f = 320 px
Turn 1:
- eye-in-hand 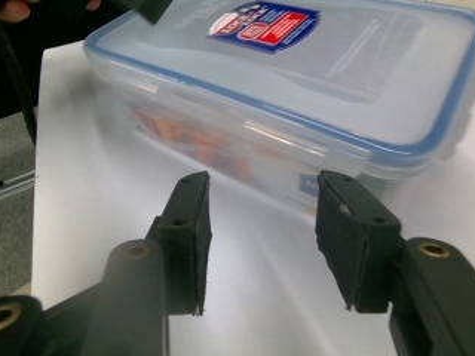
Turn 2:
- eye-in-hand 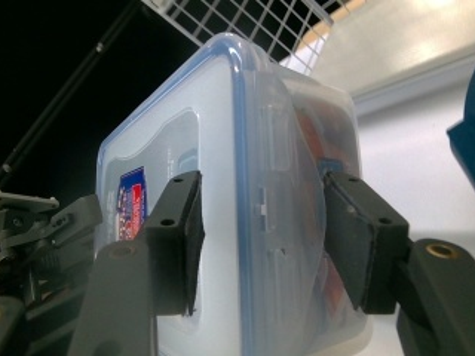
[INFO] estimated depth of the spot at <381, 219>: 0.075 meters.
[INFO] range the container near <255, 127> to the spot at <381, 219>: 0.045 meters.
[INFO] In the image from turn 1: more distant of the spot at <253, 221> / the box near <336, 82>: The spot at <253, 221>.
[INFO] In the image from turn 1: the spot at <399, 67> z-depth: 0.140 meters.
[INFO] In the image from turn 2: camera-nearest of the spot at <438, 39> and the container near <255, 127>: The container near <255, 127>.
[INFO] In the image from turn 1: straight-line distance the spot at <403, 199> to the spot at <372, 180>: 0.066 meters.
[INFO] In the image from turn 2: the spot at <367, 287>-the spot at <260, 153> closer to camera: The spot at <367, 287>.
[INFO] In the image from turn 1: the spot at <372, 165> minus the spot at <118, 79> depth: -0.062 meters.
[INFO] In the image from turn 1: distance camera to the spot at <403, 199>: 0.174 meters.
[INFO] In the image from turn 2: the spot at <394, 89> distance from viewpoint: 0.264 meters.
